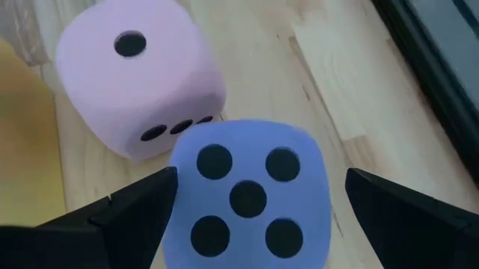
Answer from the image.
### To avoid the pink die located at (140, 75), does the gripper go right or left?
right

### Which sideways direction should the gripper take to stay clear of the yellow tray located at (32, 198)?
right

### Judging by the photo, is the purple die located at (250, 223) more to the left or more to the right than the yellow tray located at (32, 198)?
right

